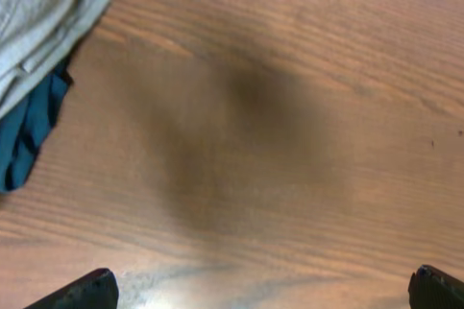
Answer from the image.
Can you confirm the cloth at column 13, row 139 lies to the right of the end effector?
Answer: no
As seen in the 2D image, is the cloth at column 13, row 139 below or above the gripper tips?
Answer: above
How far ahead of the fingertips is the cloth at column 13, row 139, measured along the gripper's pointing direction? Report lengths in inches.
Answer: 5.5
